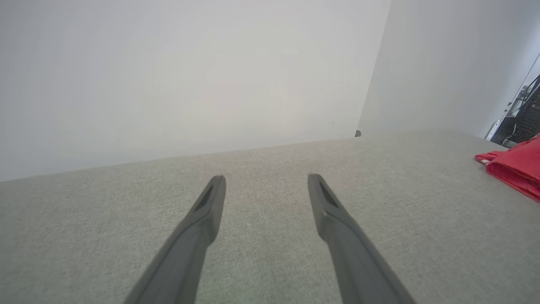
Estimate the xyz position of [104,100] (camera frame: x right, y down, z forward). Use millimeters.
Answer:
(-345, -91, 424)

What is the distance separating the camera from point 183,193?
0.24 meters

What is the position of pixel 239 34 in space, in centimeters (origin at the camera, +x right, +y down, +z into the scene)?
(-6.5, -24.1, 45.3)

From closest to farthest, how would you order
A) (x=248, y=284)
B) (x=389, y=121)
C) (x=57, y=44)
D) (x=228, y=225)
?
(x=248, y=284)
(x=228, y=225)
(x=57, y=44)
(x=389, y=121)

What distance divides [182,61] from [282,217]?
1.302 ft

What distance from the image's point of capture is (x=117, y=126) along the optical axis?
0.45 metres

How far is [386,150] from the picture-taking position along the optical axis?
335 mm

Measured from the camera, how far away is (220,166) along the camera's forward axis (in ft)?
0.95

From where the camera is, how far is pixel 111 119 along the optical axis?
44.3 centimetres

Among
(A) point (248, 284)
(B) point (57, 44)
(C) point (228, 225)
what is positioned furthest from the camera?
(B) point (57, 44)

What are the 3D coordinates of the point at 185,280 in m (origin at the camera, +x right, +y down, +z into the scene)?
(-0.024, 0.039, 0.059)

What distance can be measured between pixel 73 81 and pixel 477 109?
1.51 metres

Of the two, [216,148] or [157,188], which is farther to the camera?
[216,148]

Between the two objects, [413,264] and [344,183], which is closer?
[413,264]

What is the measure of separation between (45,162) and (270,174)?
0.52 metres

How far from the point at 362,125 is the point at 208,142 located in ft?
1.84

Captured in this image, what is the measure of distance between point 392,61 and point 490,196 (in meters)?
0.56

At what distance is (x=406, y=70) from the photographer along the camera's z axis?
0.71 m

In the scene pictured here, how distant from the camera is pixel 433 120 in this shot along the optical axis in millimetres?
893

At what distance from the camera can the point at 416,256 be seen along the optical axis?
0.563 ft

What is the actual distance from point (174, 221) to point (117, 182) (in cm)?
12.3

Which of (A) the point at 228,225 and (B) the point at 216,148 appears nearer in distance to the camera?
(A) the point at 228,225

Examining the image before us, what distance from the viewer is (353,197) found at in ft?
0.76
